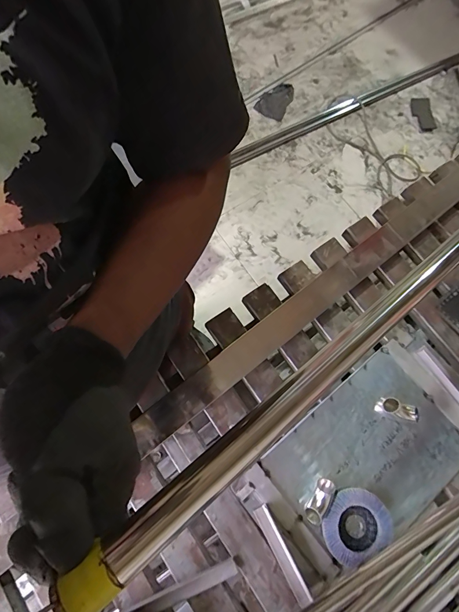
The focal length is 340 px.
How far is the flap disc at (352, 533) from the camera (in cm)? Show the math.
Edges: (353, 487), (353, 568)
Physical size ≈ 11.2 cm
Size in pixels = 568 − 487 = 81 px
Depth = focal length × physical size / size in pixels = 340 × 11.2 / 81 = 47.0 cm
